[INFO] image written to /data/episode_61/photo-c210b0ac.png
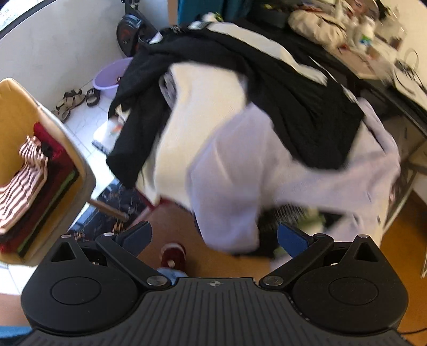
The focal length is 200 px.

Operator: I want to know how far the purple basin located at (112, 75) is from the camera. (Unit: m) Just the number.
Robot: 1.403
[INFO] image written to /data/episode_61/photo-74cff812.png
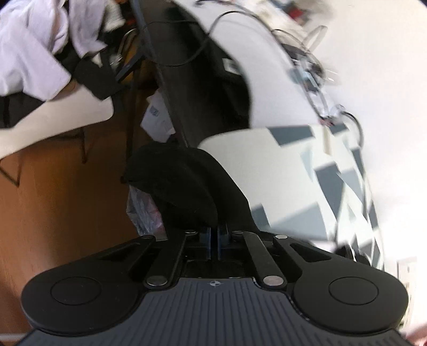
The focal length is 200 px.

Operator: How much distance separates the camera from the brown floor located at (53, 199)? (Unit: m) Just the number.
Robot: 0.645
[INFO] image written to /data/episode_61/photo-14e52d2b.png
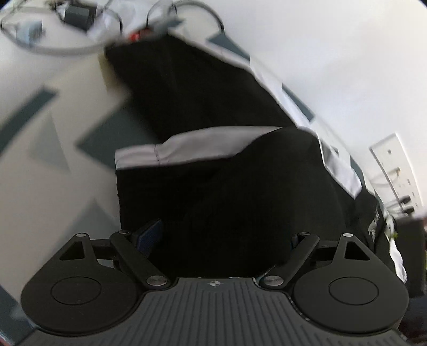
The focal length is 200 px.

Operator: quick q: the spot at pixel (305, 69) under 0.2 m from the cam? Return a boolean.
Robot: False
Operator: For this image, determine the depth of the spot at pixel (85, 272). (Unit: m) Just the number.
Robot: 0.056
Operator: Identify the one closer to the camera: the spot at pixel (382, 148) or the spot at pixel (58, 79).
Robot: spot at pixel (58, 79)
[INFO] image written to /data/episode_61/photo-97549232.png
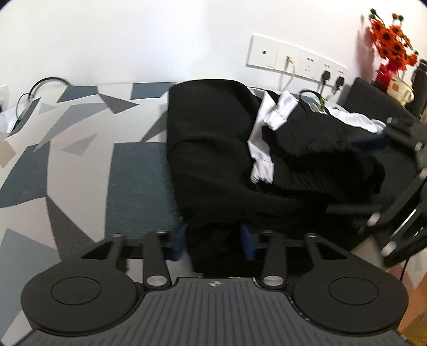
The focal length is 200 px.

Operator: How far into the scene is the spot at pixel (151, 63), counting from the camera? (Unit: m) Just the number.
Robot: 0.422
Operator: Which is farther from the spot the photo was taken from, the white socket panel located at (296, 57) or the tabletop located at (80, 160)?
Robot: white socket panel
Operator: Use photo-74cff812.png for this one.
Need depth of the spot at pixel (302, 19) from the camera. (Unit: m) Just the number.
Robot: 0.428
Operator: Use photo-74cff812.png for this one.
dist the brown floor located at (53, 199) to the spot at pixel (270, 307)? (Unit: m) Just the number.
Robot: 0.921
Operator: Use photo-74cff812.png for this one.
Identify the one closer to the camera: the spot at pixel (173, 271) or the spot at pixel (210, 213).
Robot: spot at pixel (173, 271)
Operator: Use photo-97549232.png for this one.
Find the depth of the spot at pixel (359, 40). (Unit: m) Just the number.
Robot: 0.463
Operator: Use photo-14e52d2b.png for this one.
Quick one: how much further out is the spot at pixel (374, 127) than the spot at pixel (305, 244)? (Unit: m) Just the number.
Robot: 0.317
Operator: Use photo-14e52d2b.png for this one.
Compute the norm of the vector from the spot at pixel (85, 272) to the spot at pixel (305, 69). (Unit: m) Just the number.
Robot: 0.515
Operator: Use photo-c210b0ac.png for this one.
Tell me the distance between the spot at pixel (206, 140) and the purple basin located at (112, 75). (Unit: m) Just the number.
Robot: 1.639
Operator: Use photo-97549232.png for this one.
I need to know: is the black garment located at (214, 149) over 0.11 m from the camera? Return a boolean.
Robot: True
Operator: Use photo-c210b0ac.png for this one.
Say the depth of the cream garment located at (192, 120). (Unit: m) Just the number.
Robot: 0.310
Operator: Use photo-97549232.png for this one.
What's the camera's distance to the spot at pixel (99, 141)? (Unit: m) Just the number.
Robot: 0.241
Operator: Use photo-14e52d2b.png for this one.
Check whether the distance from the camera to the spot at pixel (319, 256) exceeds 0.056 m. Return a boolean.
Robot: True
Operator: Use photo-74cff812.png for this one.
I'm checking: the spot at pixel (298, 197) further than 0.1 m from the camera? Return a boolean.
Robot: True
